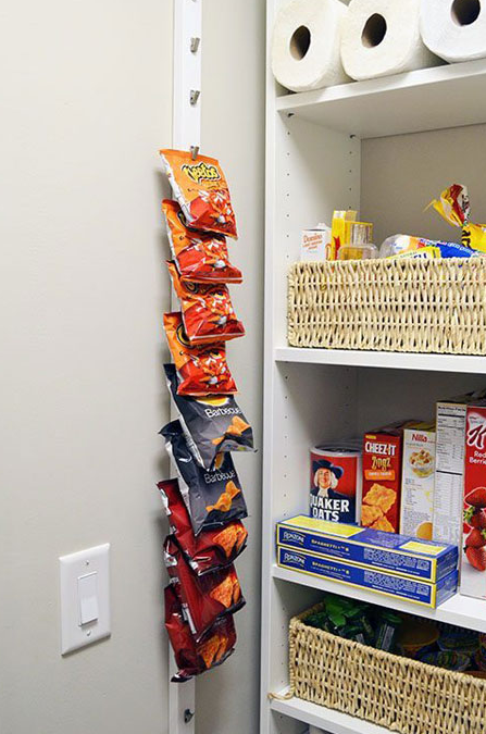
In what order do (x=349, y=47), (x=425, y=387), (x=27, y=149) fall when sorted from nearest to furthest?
(x=27, y=149) < (x=349, y=47) < (x=425, y=387)

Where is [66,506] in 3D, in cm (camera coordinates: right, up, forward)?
(-23, -18, 94)

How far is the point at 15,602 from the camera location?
0.88 metres

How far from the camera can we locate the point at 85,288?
95 cm

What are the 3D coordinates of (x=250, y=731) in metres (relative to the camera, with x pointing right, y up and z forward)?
(0.01, -0.65, 1.28)

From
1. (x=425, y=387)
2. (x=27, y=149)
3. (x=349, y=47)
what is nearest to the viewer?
(x=27, y=149)

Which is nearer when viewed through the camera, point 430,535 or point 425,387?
point 430,535

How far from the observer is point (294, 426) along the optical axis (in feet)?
4.06

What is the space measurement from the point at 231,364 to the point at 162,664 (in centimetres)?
48

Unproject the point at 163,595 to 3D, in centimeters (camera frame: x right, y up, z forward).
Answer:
(-12, -35, 109)

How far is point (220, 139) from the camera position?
45.5 inches

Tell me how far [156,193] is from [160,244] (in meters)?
0.07

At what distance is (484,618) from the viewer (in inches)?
38.5

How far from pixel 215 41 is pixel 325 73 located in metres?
0.19

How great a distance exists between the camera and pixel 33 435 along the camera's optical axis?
0.89m

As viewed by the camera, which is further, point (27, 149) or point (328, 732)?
point (328, 732)

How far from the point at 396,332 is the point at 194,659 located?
0.56 meters

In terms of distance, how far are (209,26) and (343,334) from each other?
1.70 feet

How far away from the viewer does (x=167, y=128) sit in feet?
3.47

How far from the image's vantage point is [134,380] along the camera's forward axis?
103cm

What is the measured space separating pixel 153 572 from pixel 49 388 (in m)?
0.34

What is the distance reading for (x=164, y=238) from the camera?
1.06m
